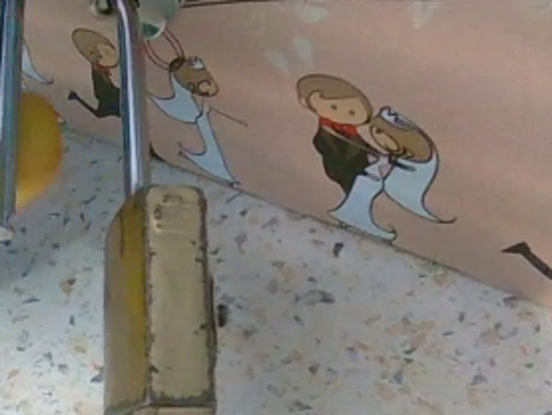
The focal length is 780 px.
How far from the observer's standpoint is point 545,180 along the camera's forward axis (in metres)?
0.12

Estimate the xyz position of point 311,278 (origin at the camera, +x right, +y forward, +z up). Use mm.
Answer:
(7, 154, -14)

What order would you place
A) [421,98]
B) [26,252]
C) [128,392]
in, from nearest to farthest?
[128,392] < [421,98] < [26,252]

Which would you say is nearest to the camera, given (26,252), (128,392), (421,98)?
(128,392)

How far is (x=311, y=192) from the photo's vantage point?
0.16m

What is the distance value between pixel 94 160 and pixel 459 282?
0.09 meters

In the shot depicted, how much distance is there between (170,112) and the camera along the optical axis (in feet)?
0.53

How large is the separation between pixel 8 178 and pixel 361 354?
0.229ft

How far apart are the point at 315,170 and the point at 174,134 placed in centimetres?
3.6

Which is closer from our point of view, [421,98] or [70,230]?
[421,98]

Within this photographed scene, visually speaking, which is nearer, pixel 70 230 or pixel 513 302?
pixel 513 302

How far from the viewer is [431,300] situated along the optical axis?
5.77 inches

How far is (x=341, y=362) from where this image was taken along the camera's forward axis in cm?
14.1

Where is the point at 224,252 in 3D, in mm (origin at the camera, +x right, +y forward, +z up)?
(-11, 162, -9)

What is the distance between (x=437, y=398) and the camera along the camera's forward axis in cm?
13.4

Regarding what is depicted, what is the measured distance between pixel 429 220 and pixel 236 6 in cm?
4.9

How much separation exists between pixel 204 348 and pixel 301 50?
0.183 ft

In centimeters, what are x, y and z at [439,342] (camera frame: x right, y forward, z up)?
(2.8, 14.1, -2.4)

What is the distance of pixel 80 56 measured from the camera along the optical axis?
0.17 m

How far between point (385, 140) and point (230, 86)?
0.03 metres

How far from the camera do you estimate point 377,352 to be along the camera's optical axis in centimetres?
14.1

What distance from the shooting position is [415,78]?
117 millimetres
